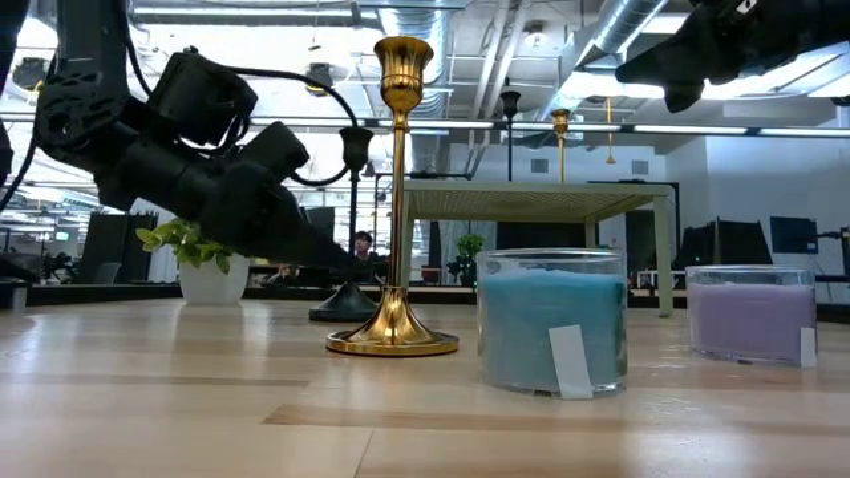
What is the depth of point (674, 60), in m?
0.381
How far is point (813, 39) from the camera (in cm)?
35.5
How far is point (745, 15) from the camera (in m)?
0.328
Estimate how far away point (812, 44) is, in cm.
36.7
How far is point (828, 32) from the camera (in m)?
0.359
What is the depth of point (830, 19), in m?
0.352
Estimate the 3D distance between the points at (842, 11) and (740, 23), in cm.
9.0
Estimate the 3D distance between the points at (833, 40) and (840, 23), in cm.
1.6
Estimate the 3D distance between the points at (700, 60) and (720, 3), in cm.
6.8
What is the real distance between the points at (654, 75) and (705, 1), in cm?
9.4
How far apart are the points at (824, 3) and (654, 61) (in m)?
0.129
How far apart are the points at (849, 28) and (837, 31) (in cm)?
0.9
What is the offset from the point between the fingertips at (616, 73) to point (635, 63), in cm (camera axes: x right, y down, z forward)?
1.2, -0.6, -1.0
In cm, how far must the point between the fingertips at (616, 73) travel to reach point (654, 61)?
3.1
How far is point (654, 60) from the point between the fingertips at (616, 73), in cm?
3.1
